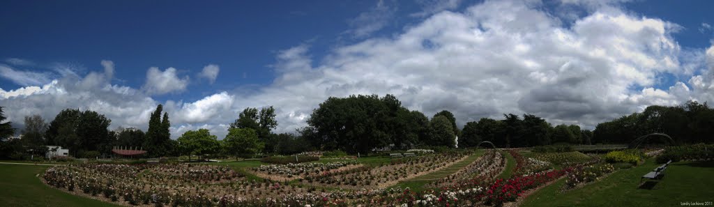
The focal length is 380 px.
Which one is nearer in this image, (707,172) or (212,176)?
(707,172)

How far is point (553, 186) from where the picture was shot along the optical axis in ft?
51.9

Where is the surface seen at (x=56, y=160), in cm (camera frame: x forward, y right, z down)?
(4078, -3206, 609)

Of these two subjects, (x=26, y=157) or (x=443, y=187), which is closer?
(x=443, y=187)

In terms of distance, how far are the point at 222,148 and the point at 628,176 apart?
48410 millimetres

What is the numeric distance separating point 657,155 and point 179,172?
101 ft

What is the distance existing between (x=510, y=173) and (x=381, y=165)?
28.8 feet

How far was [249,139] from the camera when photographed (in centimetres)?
5194

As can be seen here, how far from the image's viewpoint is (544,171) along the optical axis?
70.6 ft

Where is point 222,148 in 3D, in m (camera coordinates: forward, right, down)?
(53.62, -18.81, 6.35)

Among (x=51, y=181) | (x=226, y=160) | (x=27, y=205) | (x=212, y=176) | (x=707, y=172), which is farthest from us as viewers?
(x=226, y=160)

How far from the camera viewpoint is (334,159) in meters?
37.8

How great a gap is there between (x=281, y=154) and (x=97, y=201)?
40501 millimetres

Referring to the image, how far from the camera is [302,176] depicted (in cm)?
2559

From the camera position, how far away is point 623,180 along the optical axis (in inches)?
582

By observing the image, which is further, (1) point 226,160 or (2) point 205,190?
(1) point 226,160

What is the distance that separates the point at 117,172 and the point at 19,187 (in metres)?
10.5

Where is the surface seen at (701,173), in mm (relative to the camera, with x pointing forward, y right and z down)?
(14867, 13393, 2708)

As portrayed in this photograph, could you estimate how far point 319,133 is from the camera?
6488 centimetres

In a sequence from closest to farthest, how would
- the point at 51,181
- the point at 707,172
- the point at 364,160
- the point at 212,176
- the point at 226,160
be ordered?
the point at 707,172 → the point at 51,181 → the point at 212,176 → the point at 364,160 → the point at 226,160

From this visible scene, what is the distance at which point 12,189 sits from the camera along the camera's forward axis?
50.9 ft

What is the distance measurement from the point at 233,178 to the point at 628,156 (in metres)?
24.0

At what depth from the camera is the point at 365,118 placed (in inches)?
2210
